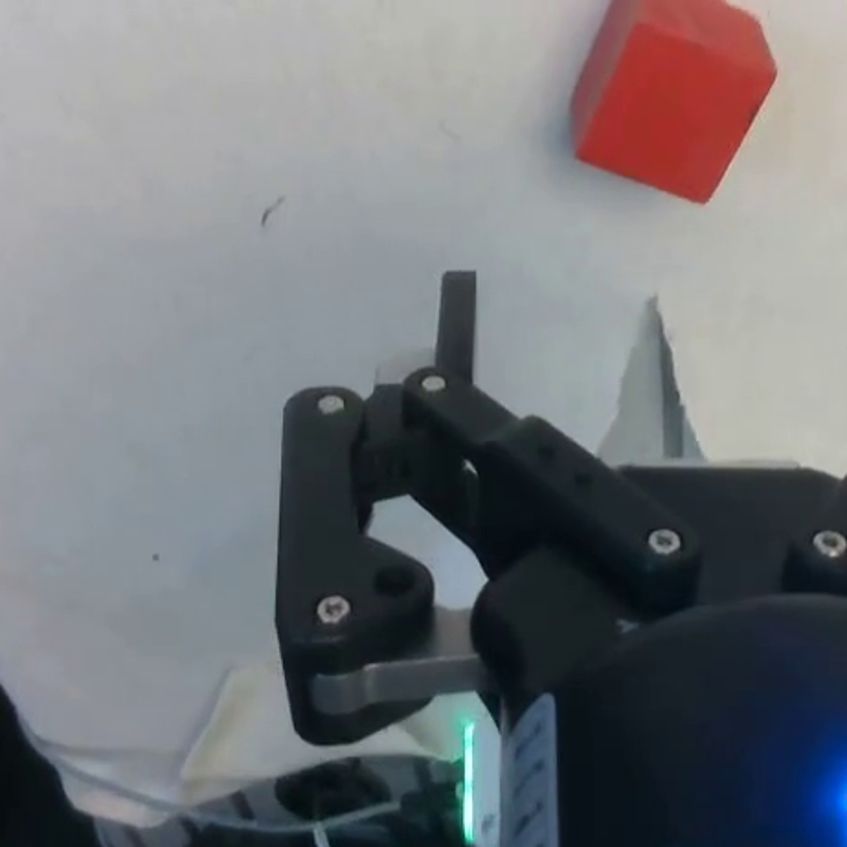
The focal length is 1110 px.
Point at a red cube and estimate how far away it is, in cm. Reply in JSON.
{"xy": [678, 72], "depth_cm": 34.4}
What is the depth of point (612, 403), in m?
0.495
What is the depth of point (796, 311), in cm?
46.2
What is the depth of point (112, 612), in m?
0.589
